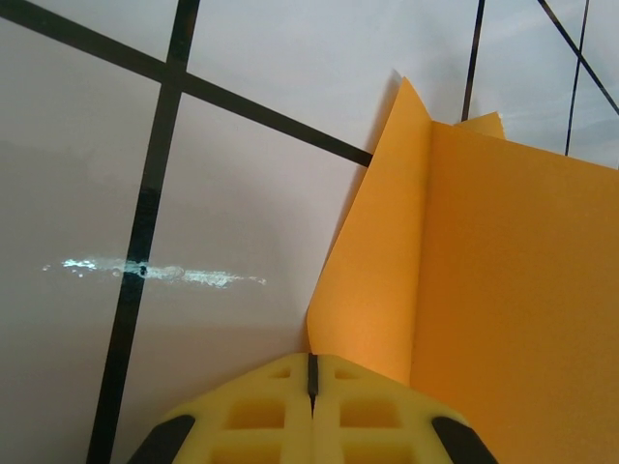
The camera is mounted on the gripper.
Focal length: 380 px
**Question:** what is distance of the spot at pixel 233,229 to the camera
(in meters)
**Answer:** 0.082 meters.

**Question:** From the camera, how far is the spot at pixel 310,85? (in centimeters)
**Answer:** 9.2 centimeters.

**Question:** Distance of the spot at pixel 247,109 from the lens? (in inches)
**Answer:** 3.2 inches.

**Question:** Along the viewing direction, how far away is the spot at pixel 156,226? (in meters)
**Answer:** 0.072 meters.

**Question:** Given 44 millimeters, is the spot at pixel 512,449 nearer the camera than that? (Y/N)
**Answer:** N.

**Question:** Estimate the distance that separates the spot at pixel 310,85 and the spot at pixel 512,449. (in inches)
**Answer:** 4.3 inches.

